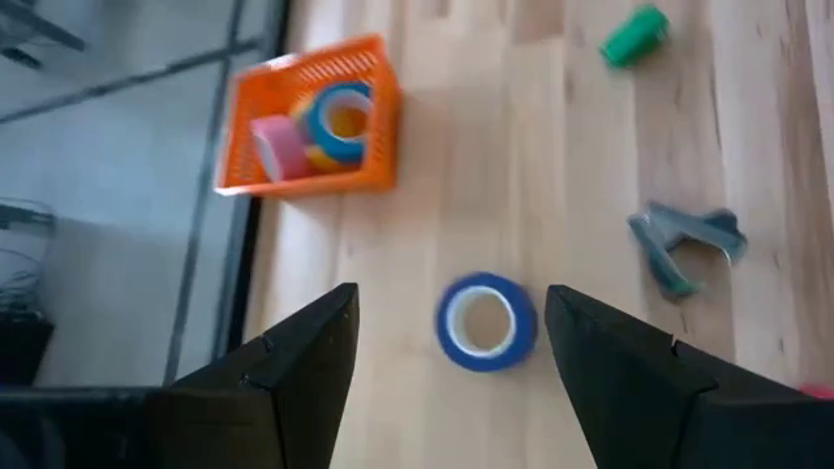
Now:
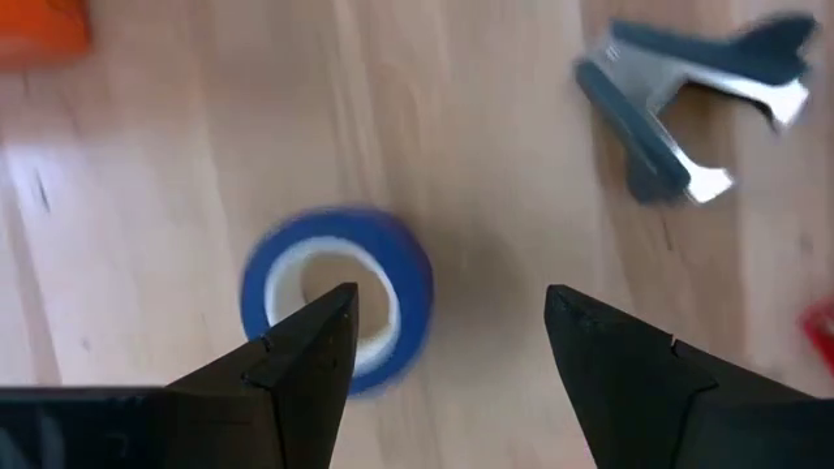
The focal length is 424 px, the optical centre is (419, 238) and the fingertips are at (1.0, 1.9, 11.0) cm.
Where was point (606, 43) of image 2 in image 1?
[644, 212]
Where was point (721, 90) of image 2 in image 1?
[702, 242]
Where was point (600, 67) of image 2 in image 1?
[639, 223]
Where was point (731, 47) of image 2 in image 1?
[704, 222]
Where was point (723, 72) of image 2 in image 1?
[700, 233]
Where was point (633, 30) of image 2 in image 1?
[658, 207]
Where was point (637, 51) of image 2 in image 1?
[659, 217]
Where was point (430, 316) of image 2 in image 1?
[535, 340]
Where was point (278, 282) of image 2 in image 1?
[455, 305]
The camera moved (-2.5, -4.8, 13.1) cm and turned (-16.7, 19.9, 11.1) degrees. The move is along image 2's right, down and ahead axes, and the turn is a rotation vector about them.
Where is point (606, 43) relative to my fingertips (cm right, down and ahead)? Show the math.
Match in image 1: (644, 212)
Lens distortion: small
With the camera's turn undone = (644, 212) rotated by (16.7, -19.9, -11.1) degrees = (468, 63)
Shift in x = 468 − 606 = -138 px
Pixels from centre = 468 − 419 = 49 px
Depth = (focal length × move right − pixels from centre × move ahead) / shift = (424 × (-2.5) − 49 × 13.1) / (-138) = (-1060 − 641.9) / (-138) = -1701.9 / (-138) = 12.3 cm
Right of the camera = (x − centre x) × depth / focal length = (606 − 419) × 12.3 / 424 = 5.4 cm
Down from the camera = (y − centre y) × depth / focal length = (43 − 238) × 12.3 / 424 = -5.7 cm
From the fingertips = (right, down, depth) − fingertips = (5.4, -5.7, 12.3) − (1.0, 1.9, 11.0) = (4.4, -7.6, 1.3) cm
If I closed now, would that point be between the fingertips? no
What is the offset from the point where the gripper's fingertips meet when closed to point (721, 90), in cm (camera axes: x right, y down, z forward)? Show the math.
Match in image 1: (702, 242)
Lens distortion: small
With the camera's turn undone = (702, 242) rotated by (16.7, -19.9, -11.1) degrees = (517, 87)
Shift in x = 517 − 721 = -204 px
Pixels from centre = 517 − 419 = 98 px
Depth = (focal length × move right − pixels from centre × move ahead) / shift = (424 × (-2.5) − 98 × 13.1) / (-204) = (-1060 − 1283.8) / (-204) = -2343.8 / (-204) = 11.5 cm
Right of the camera = (x − centre x) × depth / focal length = (721 − 419) × 11.5 / 424 = 8.2 cm
Down from the camera = (y − centre y) × depth / focal length = (90 − 238) × 11.5 / 424 = -4.0 cm
From the fingertips = (right, down, depth) − fingertips = (8.2, -4.0, 11.5) − (1.0, 1.9, 11.0) = (7.2, -5.9, 0.5) cm
If I closed now, would that point be between the fingertips? no
